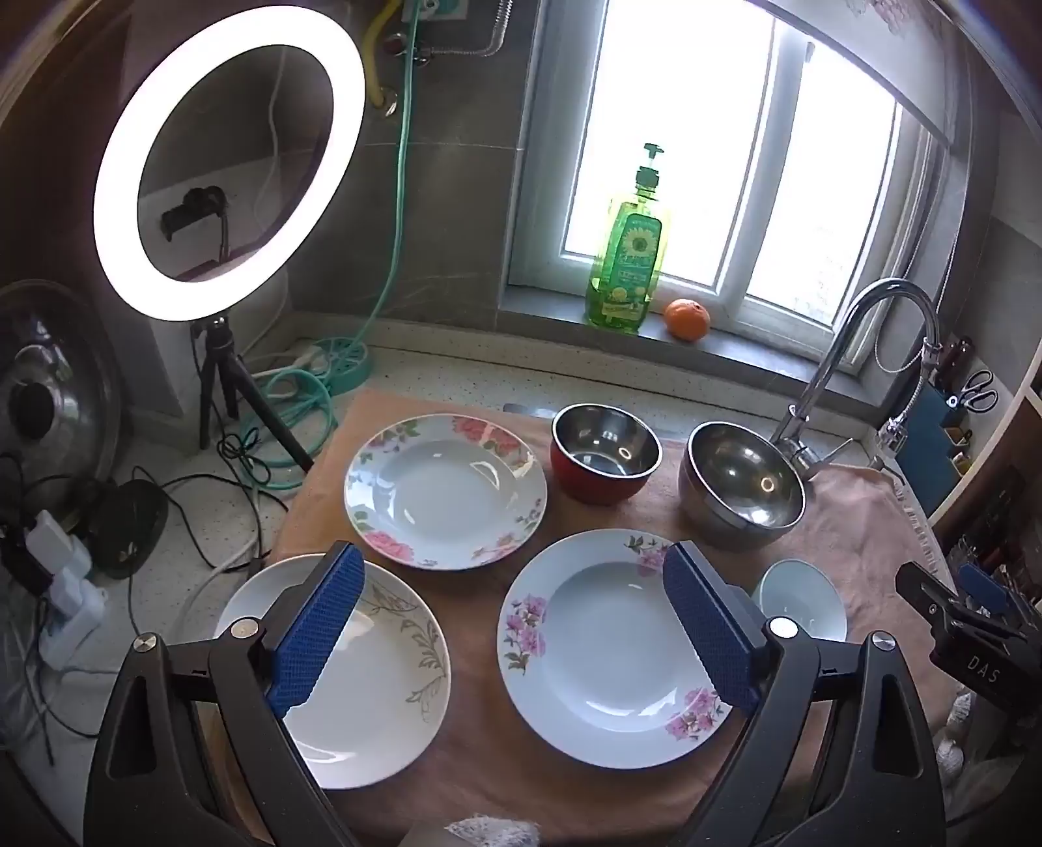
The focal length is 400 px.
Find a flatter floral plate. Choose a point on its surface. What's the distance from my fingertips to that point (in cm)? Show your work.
Where the fingertips would meet: at (512, 537), depth ≈ 13.1 cm
Flatter floral plate: at (439, 492), depth ≈ 37.3 cm
Forward = object depth - fingertip depth = 37.3 - 13.1 = 24.2 cm
Right of the fingertips ≈ -7.0 cm
Down from the fingertips ≈ 2.2 cm
Distance = √(forward² + right² + down²) = √(24.2² + (-7.0)² + 2.2²) = 25.3 cm
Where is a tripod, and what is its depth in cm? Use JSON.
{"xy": [222, 363], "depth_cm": 31.5}
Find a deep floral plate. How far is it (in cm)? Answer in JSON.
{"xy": [374, 710], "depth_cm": 22.0}
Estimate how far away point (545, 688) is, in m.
0.237
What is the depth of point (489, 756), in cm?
20.9
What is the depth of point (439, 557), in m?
0.299
